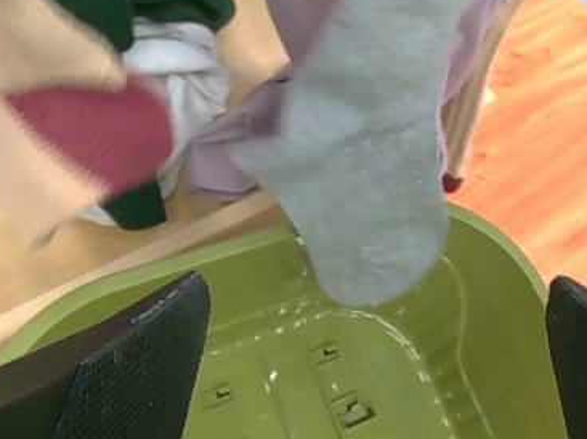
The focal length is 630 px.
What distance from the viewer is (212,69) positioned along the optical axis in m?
0.477

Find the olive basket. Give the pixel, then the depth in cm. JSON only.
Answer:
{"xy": [499, 353], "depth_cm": 36.7}

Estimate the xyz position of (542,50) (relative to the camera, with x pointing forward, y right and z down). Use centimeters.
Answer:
(63.4, 26.4, -18.0)

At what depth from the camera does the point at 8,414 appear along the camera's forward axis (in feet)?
0.256

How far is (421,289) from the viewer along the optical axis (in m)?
0.396

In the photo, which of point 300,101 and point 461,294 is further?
point 461,294

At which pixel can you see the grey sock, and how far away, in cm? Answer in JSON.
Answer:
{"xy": [363, 128], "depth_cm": 23.6}

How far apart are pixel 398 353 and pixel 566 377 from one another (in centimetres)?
31.9

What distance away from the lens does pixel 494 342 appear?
1.212 feet

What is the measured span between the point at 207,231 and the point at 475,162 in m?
0.263

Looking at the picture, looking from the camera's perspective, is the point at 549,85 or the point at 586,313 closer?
the point at 586,313

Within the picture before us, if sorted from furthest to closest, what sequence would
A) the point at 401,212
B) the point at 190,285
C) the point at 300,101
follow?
the point at 401,212 > the point at 300,101 > the point at 190,285

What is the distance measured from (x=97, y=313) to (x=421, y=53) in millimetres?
182

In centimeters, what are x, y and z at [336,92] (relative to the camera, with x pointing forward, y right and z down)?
(20.8, 1.4, -4.2)

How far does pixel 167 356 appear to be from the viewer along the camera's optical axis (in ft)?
0.428

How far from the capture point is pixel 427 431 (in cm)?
42.4

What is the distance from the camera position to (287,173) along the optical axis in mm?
240

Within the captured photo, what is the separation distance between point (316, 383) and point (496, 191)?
246mm

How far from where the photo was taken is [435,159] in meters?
0.278
